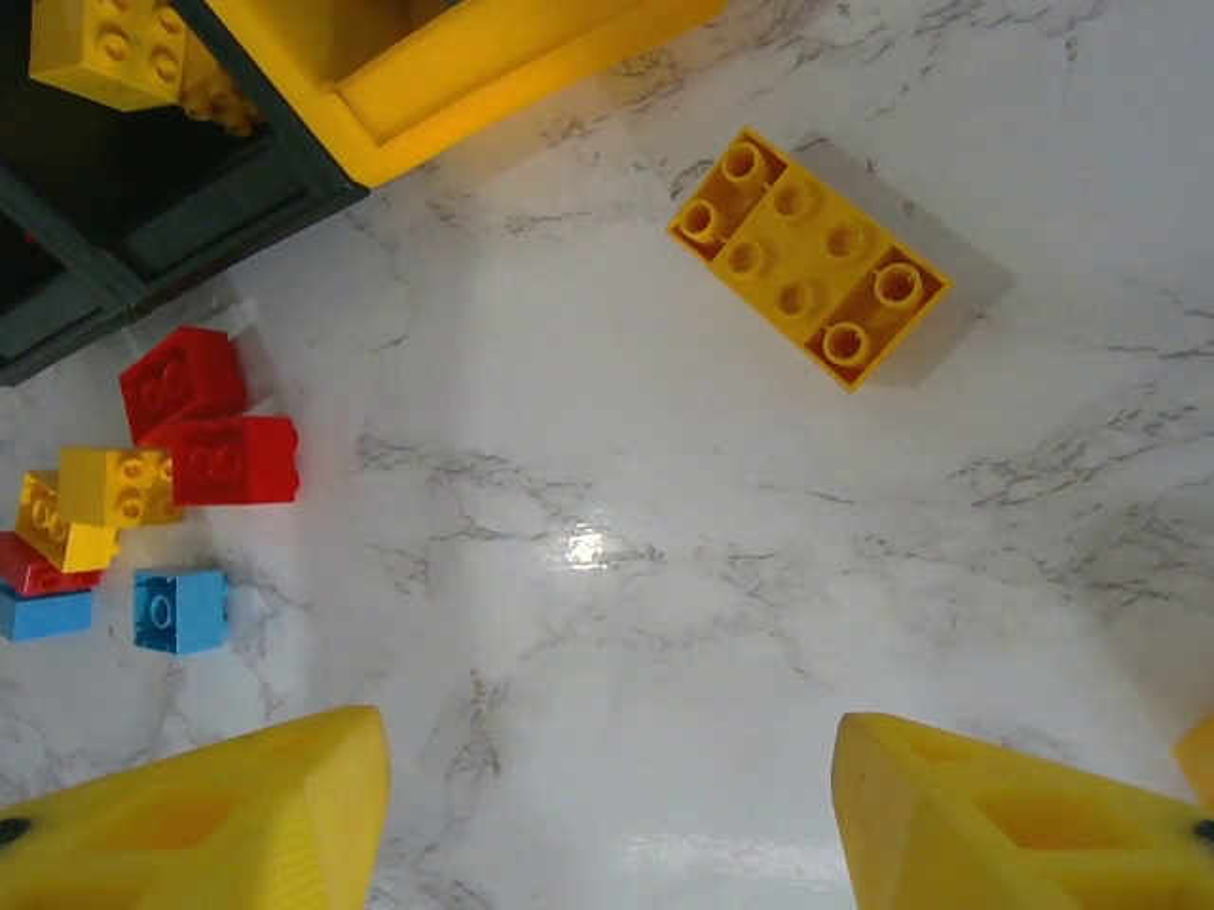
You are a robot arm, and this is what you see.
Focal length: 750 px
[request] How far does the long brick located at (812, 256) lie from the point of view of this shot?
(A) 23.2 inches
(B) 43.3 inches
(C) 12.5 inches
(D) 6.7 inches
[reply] (D)
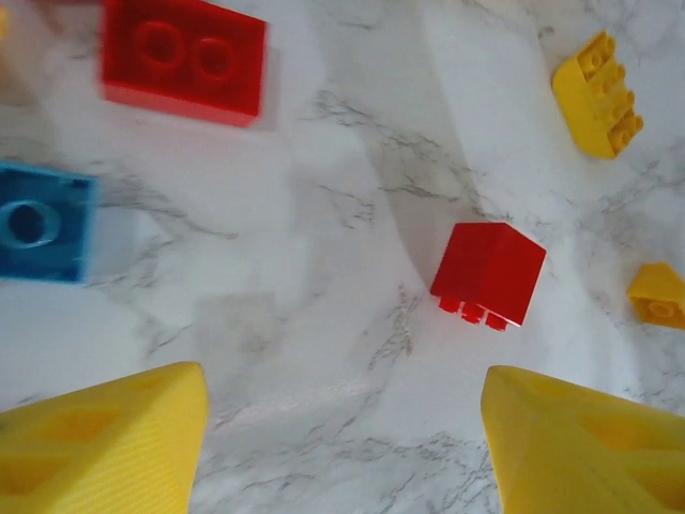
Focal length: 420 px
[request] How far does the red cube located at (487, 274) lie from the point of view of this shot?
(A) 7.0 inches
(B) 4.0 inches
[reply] (A)
